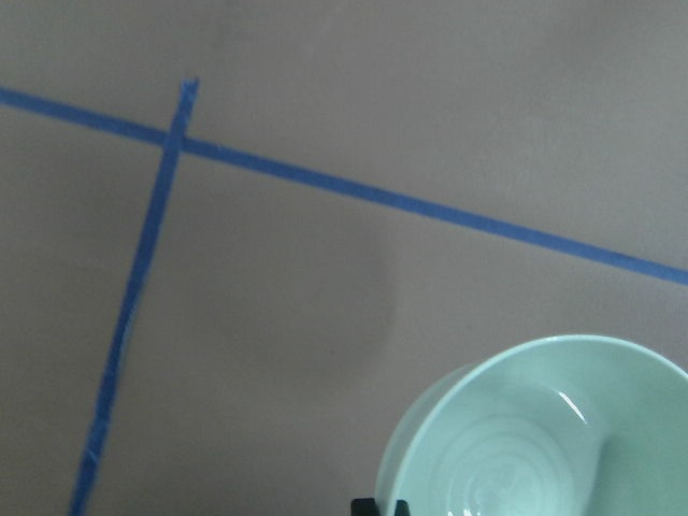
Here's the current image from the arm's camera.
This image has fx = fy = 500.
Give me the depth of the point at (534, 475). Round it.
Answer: approximately 21 centimeters
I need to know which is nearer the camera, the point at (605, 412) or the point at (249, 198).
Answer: the point at (605, 412)
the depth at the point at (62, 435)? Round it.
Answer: approximately 27 centimeters
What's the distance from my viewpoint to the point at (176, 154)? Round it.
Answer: approximately 29 centimeters
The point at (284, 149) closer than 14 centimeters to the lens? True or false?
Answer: false
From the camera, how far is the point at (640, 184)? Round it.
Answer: approximately 34 centimeters
